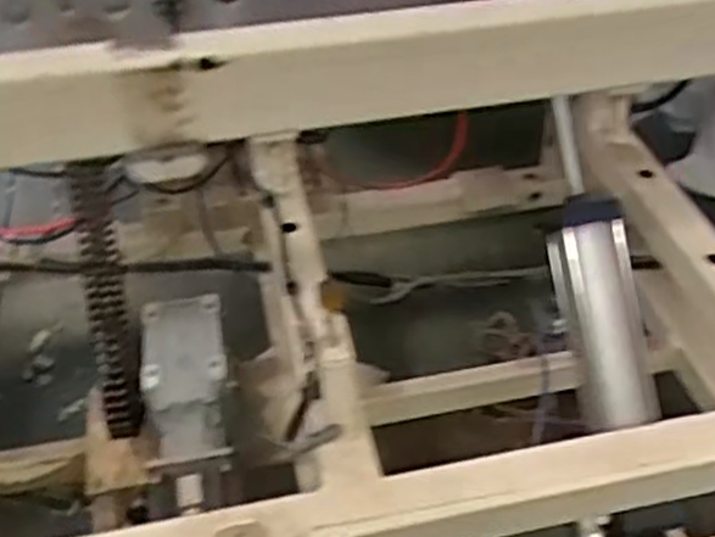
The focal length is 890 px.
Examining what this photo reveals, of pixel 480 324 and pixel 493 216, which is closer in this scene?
pixel 480 324

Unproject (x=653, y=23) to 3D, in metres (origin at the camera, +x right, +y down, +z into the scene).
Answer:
(0.253, -0.209, 0.747)

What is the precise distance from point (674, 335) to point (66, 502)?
139.4cm

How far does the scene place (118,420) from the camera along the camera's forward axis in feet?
5.299

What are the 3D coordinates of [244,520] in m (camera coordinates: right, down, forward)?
(-0.143, 0.318, 1.127)

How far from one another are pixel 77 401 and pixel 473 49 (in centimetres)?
157.1

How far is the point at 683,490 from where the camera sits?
1.241 metres

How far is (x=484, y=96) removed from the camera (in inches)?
30.75

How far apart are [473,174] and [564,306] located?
1.684ft

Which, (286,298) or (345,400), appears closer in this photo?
(345,400)

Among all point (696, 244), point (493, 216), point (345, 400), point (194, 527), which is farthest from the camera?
point (493, 216)

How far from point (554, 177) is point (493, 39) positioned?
2103 mm

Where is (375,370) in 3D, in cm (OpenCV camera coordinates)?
(4.5, 25.1, 218.2)

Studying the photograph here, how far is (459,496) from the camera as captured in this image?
1.179 metres

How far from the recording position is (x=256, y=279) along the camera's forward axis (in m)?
2.252

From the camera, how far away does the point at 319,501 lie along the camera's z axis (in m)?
1.169

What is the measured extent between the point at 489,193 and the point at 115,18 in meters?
1.207

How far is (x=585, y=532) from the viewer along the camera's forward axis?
1409 mm

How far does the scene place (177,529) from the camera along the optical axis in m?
1.114

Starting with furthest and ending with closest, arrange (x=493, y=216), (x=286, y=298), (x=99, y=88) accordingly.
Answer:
(x=493, y=216) > (x=286, y=298) > (x=99, y=88)

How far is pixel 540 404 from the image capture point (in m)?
1.959

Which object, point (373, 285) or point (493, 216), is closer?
point (373, 285)

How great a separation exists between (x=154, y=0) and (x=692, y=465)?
142.3 cm
